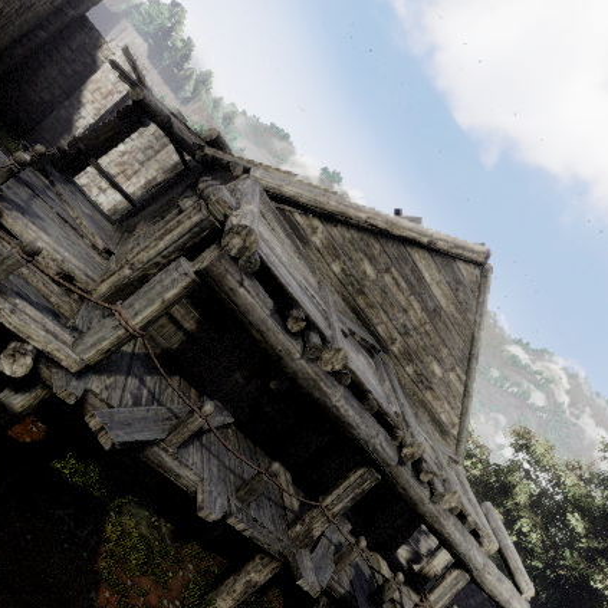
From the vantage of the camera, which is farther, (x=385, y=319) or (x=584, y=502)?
(x=584, y=502)

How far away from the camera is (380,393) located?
25.3 ft

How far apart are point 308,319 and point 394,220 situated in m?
3.05

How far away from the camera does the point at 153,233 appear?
8.93 metres

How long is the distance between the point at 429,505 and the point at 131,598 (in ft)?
17.0

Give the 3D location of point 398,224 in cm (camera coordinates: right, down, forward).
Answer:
(180, -148, 882)

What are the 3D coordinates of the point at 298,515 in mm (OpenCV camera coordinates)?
(-100, 3865, 8173)

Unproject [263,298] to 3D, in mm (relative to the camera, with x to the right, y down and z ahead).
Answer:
(-532, -66, 6148)

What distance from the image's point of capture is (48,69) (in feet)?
68.2

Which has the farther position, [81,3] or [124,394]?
[81,3]

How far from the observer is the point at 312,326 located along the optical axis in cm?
680

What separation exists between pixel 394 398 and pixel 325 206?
364cm

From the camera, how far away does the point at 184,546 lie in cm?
837

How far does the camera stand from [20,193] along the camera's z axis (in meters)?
7.85

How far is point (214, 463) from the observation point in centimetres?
689

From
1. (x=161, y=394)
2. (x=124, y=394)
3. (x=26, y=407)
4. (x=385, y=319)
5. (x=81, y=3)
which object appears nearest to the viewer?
(x=26, y=407)

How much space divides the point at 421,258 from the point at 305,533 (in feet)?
18.4

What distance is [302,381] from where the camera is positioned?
6.59m

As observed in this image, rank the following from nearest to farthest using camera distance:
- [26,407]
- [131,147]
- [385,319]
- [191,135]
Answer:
[26,407] → [385,319] → [191,135] → [131,147]

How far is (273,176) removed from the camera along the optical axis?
26.5 feet

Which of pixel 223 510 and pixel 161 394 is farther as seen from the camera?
pixel 161 394

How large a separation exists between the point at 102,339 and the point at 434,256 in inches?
256

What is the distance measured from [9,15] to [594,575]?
2677 cm
